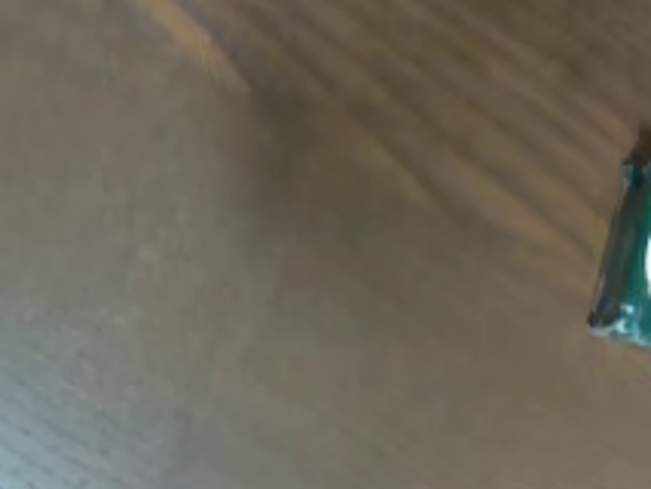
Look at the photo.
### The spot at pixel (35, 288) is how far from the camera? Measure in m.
~0.320 m

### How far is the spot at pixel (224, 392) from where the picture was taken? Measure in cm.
~32.8 cm

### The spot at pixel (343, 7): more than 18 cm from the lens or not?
yes

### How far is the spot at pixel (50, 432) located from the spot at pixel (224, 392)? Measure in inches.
~2.3 in

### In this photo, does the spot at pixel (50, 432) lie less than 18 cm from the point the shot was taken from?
no

